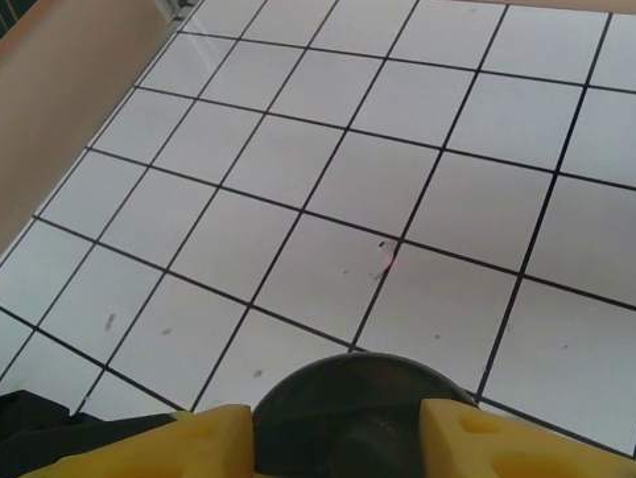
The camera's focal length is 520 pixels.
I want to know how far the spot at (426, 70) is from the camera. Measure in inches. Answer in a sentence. From where the picture was taken, the spot at (426, 70) is about 20.9 in away.
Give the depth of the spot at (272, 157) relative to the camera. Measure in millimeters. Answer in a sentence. The spot at (272, 157) is at a depth of 529 mm.
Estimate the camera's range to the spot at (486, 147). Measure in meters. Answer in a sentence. The spot at (486, 147) sits 0.464 m from the camera.
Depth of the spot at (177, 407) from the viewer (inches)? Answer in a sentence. The z-distance from the camera to the spot at (177, 407) is 16.7 in.
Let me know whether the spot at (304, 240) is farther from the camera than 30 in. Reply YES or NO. NO
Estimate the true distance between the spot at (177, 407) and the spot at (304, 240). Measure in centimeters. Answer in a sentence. The Euclidean distance from the spot at (177, 407) to the spot at (304, 240) measures 17.5 cm.
